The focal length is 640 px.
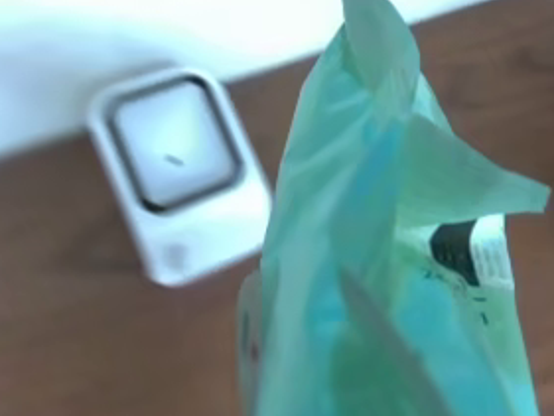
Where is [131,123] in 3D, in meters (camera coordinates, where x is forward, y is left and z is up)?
(0.431, 0.093, 0.056)

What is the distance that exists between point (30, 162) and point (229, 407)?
24.1 centimetres

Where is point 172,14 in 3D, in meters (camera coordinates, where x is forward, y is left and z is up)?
(0.468, 0.074, 0.140)

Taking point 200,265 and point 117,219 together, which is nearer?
point 200,265

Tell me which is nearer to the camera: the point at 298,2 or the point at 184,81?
the point at 184,81

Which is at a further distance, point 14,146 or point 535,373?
point 14,146

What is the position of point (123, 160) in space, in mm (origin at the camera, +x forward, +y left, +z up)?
(425, 97, 31)

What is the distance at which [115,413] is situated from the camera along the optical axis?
1.394 ft

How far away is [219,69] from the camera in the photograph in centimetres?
54.2

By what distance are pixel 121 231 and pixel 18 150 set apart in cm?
10.9

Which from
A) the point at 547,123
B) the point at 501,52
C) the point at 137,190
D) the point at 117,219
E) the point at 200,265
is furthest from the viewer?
the point at 501,52

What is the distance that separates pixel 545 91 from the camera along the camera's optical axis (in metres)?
0.563

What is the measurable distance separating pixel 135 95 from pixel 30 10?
8.0 cm

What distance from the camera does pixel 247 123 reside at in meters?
0.536

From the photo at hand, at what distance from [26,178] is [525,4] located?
19.24 inches

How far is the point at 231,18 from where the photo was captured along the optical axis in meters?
0.496

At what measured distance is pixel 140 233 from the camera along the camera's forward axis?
0.420 m

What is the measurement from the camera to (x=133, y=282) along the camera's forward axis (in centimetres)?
46.6

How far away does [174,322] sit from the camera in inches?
17.84

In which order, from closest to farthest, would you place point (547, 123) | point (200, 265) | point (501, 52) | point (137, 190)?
point (137, 190)
point (200, 265)
point (547, 123)
point (501, 52)

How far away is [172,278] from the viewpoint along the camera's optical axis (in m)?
0.456

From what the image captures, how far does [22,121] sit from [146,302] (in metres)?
0.167

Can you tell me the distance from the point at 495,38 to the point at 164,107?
1.115 feet
